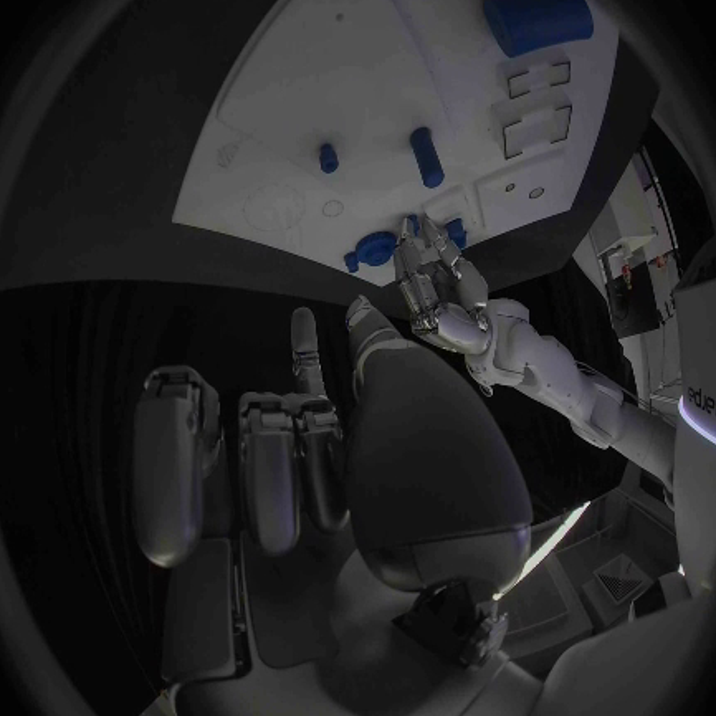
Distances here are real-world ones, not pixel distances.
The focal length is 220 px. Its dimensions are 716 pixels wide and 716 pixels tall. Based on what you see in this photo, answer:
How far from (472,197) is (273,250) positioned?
0.833ft

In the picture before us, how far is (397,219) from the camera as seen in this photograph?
258 mm

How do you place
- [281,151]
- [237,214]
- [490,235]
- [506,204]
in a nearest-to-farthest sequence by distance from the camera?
[281,151] < [237,214] < [506,204] < [490,235]

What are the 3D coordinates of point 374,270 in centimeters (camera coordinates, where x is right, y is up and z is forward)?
(3.0, 12.7, 39.1)

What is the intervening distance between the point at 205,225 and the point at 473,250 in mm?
422

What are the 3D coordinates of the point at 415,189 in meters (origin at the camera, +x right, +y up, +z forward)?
(0.062, 0.145, 0.211)

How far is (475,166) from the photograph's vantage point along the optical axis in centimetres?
18.1

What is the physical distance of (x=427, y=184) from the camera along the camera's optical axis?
0.139 metres

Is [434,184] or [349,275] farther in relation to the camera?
[349,275]

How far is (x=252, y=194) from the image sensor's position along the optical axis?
16.9cm

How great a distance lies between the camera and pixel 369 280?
42.5 cm

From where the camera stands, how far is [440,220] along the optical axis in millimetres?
264

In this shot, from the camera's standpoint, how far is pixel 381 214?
0.803 ft

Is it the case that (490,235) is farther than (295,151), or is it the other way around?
(490,235)

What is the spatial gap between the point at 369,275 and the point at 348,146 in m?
0.270

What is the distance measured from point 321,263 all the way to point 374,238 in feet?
0.302

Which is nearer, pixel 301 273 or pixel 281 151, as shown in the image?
pixel 281 151

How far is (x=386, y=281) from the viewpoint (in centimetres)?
45.2

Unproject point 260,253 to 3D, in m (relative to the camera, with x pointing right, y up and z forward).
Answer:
(-0.125, 0.109, 0.260)

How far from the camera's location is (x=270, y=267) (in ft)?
0.977

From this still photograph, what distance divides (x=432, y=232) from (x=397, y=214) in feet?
0.150

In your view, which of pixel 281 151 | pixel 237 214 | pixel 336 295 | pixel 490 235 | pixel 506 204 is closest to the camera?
pixel 281 151

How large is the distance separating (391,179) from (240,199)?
138mm
